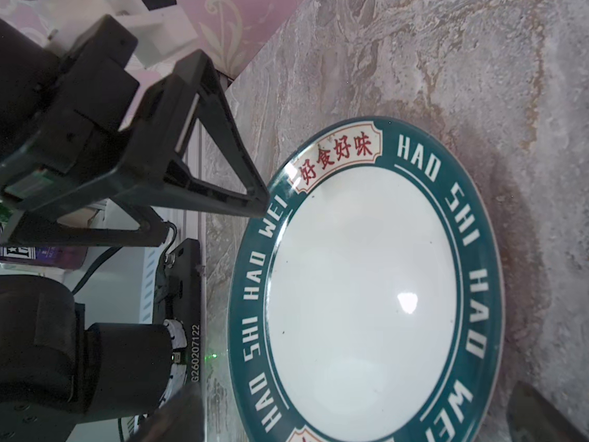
**Question:** Which is closer to where the photo was taken from, the spot at column 291, row 226 or the spot at column 464, row 361?
**Answer:** The spot at column 464, row 361.

**Question:** Is the spot at column 360, row 438 or the spot at column 79, row 102 the nearer one?
**Answer:** The spot at column 79, row 102.

**Question:** Verify: the spot at column 338, row 441 has smaller depth from the camera than the spot at column 442, row 355.
**Answer:** No.

**Question:** What depth would a depth sensor at the camera report for the spot at column 583, row 57?
**Answer:** 12.4 centimetres.

**Question:** For the log: distance between the spot at column 464, row 361 and the spot at column 79, row 102?
**Answer:** 16.7 centimetres.

